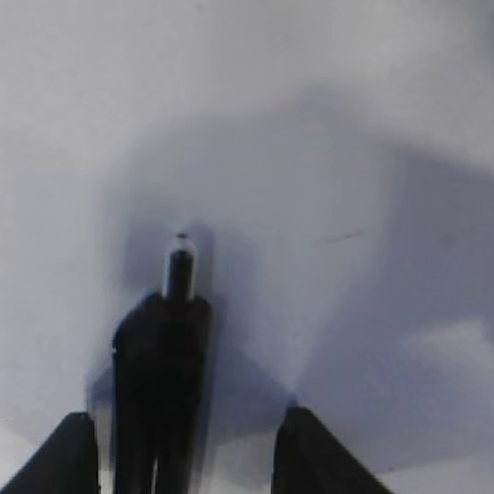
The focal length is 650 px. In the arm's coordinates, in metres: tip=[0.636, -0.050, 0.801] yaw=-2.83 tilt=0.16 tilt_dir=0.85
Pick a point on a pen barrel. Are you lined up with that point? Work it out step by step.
Pen barrel: at (157, 438)
Spot straight below the gripper: (180, 430)
Offset right in the image ≈ -0.003 m
Offset up in the image ≈ 0.007 m
Image right, in the arm's axes = (cos(yaw), sin(yaw)) = (cos(-2.83), sin(-2.83)) = (-0.952, -0.307)
Image up, in the arm's axes = (-sin(yaw), cos(yaw)) = (0.307, -0.952)
Move = offset right × image right + offset up × image up = -0.003 × (-0.952, -0.307) + 0.007 × (0.307, -0.952) = (0.005, -0.006) m
New position = tip + move = (0.636, -0.050) + (0.005, -0.006) = (0.641, -0.056) m
Distance to move = √(0.005² + (-0.006)²) = 0.008 m
Lined up (within 0.02 m)? 0.008 < 0.02, so yes
